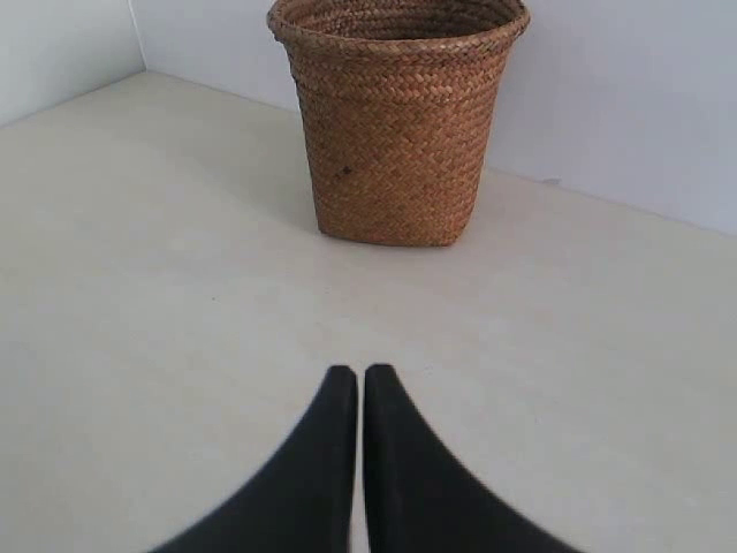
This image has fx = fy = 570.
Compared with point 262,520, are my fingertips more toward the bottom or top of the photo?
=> Top.
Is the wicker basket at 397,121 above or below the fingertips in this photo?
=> Above.
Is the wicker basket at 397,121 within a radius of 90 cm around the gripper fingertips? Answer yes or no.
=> Yes.
